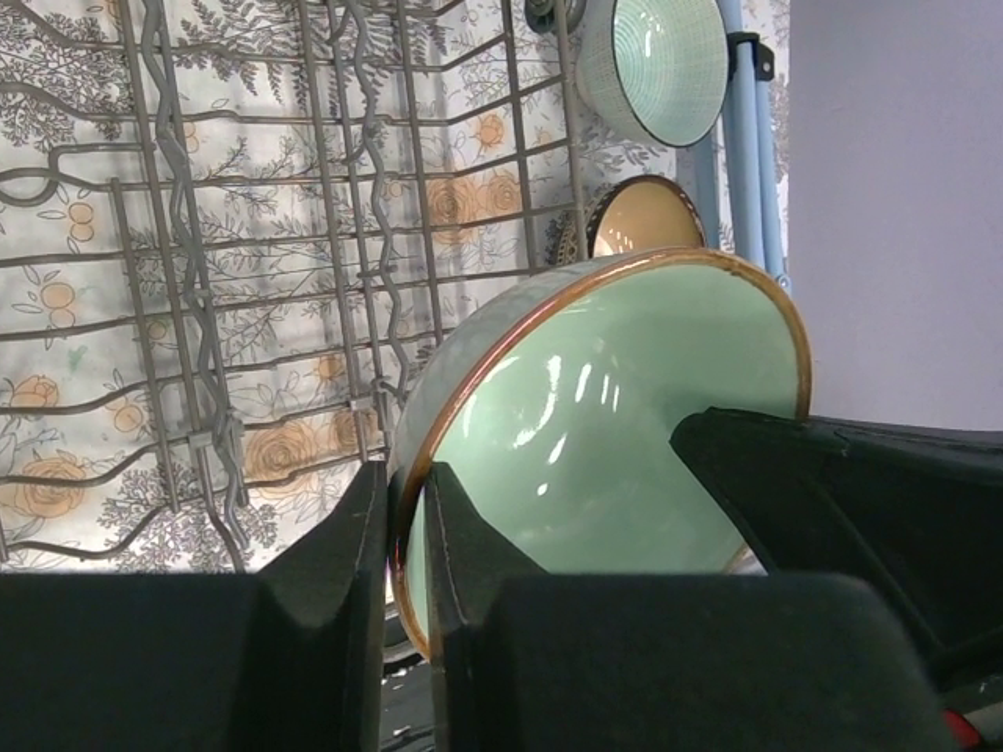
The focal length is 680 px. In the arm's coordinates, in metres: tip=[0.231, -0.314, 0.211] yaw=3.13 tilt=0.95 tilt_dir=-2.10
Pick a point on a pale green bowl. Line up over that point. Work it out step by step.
Pale green bowl: at (640, 337)
Spot straight below the gripper: (169, 392)
Offset right in the image ≈ 0.070 m
Offset up in the image ≈ 0.028 m
Image right, in the arm's axes = (cos(yaw), sin(yaw)) = (cos(3.13), sin(3.13)) = (-1.000, 0.012)
Image up, in the arm's axes = (-sin(yaw), cos(yaw)) = (-0.012, -1.000)
Move = offset right · image right + offset up · image up = 0.070 · (-1.000, 0.012) + 0.028 · (-0.012, -1.000) = (-0.070, -0.027) m
Goal = tip + move = (0.231, -0.314) + (-0.070, -0.027) = (0.161, -0.341) m
Length of the move = √((-0.070)² + (-0.027)²) = 0.075 m
Lined up already (within 0.02 m)? 0.075 ≥ 0.02, so no
